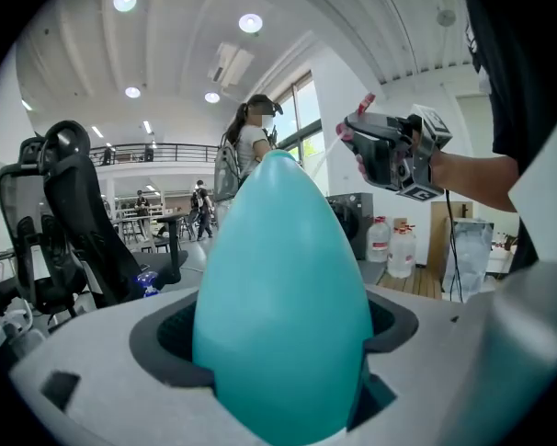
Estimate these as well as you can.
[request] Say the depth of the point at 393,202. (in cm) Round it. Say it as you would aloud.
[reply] One hundred seventy-four centimetres
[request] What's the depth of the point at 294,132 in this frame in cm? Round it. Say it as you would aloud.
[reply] Three hundred thirty-six centimetres
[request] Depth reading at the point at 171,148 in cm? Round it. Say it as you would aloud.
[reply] Four hundred twenty-two centimetres
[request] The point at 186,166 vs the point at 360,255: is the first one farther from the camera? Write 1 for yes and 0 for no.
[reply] 1
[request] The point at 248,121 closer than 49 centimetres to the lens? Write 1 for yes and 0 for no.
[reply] 0
